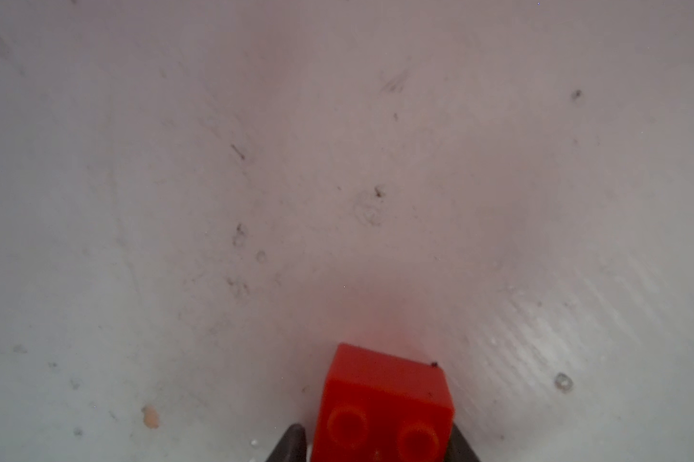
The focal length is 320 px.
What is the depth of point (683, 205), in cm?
8.5
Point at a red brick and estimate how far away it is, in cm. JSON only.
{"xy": [377, 448], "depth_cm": 8.2}
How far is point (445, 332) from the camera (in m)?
0.10
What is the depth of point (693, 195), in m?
0.08
